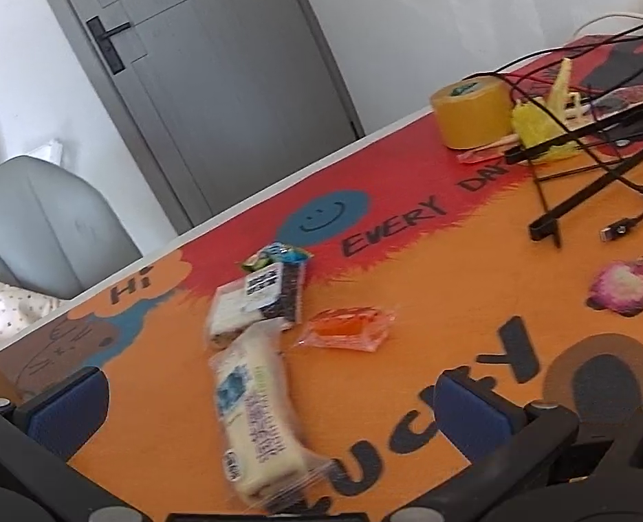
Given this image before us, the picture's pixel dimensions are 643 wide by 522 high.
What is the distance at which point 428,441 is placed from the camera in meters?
0.246

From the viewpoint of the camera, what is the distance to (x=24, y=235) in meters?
0.902

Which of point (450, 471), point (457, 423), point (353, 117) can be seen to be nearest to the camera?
point (457, 423)

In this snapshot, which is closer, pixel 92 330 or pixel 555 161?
pixel 555 161

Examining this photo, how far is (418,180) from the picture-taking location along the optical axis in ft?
1.555

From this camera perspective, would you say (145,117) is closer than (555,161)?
No

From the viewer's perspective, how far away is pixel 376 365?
305 millimetres

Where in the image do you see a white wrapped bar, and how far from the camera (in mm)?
(257, 418), 259 mm

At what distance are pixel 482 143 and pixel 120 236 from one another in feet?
2.421

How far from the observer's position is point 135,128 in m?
1.790

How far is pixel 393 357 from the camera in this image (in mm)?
304

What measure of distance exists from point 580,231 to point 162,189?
1.802 metres

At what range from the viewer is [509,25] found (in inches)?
34.76

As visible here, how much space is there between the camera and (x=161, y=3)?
164.0 centimetres

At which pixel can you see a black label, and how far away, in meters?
(257, 300), 0.353 meters

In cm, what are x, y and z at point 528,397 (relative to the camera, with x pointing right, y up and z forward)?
(10.7, -6.9, 24.1)

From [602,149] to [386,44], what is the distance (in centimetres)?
119.7

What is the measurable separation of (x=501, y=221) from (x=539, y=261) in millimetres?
61

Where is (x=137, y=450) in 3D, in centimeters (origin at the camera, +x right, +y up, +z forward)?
(-12.1, -12.9, 31.3)

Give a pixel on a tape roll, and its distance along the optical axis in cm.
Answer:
(472,112), 45.9 cm

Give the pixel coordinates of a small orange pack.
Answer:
(345,328)
